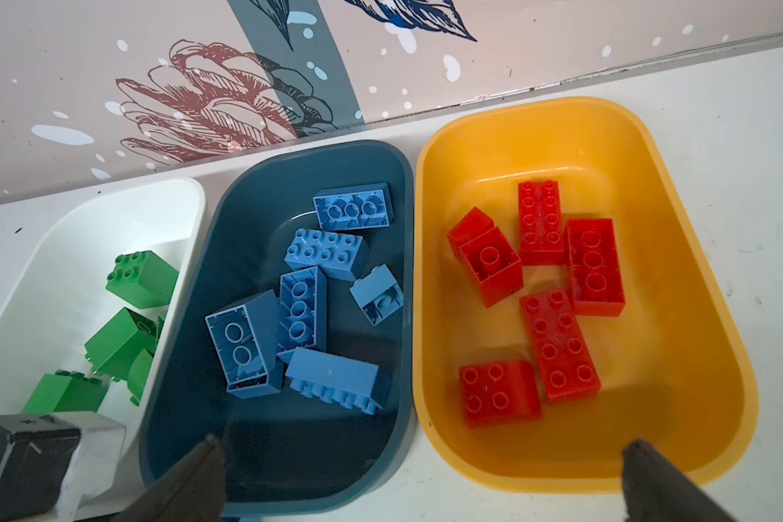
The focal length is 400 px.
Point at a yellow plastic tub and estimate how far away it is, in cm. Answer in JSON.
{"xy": [677, 397], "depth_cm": 23.8}
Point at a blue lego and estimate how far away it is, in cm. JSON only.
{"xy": [331, 250], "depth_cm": 33.2}
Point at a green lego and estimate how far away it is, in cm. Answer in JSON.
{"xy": [141, 280], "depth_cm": 33.8}
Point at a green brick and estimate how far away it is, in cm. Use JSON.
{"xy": [65, 390], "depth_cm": 30.0}
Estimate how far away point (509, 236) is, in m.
0.33
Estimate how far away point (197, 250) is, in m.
0.31
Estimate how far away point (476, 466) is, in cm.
19.7
